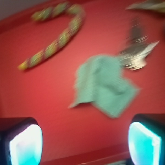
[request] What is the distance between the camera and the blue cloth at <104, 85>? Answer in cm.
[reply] 18.8 centimetres
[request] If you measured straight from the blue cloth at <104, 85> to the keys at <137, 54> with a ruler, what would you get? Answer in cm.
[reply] 8.0 centimetres
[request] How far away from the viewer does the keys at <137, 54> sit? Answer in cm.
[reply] 19.6 centimetres
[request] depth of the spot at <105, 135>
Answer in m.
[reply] 0.187 metres
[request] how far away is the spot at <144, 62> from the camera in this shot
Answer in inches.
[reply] 7.7 inches
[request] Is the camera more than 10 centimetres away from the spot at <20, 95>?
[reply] Yes
